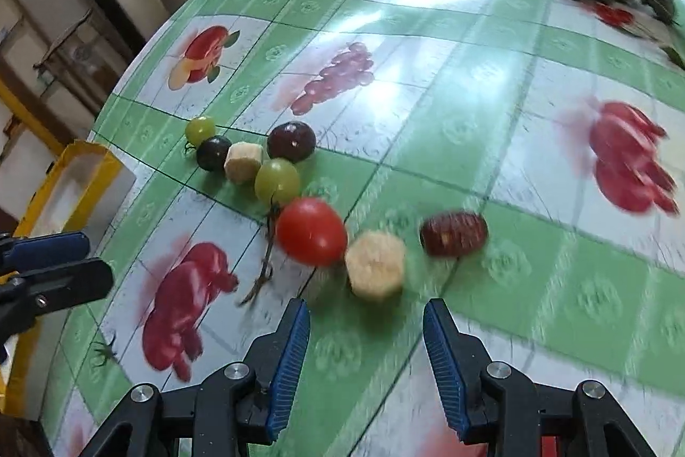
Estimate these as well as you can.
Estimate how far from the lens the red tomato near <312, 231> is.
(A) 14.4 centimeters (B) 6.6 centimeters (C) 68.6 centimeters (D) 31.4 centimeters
A
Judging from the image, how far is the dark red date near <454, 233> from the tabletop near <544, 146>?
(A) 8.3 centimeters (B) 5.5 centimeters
A
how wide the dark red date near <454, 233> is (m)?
0.021 meters
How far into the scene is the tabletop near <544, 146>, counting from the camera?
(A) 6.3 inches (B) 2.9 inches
A
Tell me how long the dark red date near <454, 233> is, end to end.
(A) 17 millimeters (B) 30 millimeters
B
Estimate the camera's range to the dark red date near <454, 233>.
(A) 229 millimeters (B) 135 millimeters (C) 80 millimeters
B
